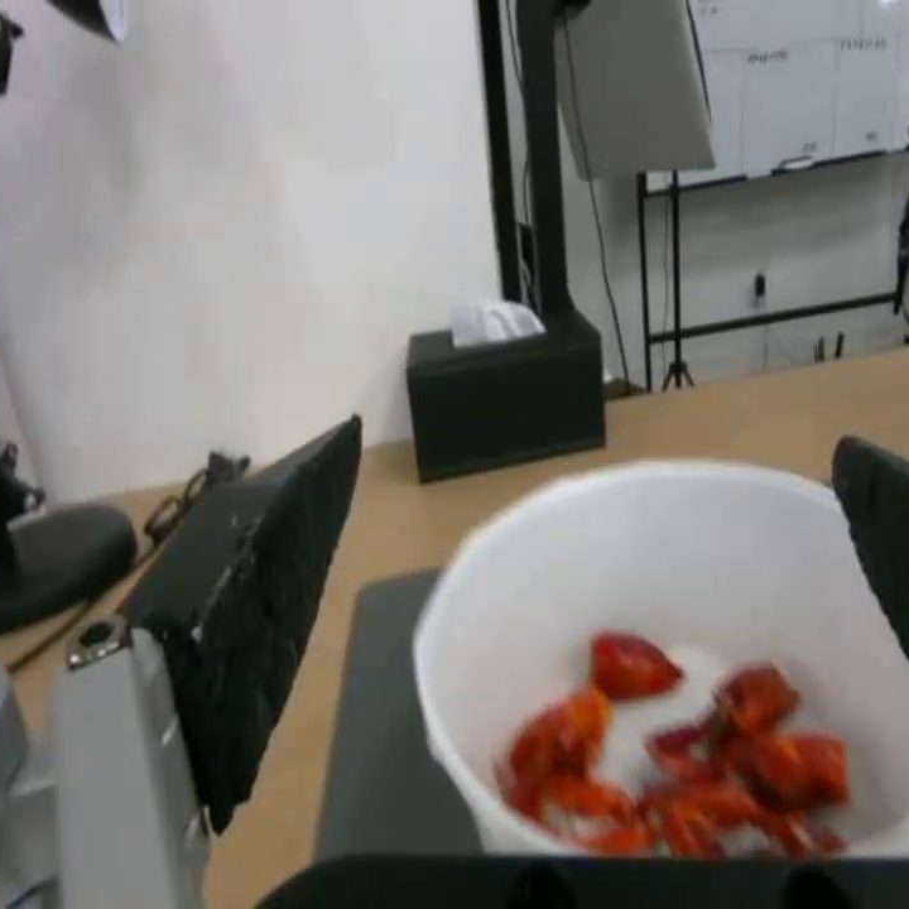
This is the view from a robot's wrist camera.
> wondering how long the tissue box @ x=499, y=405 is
7.7 inches
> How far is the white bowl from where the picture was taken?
13.5 inches
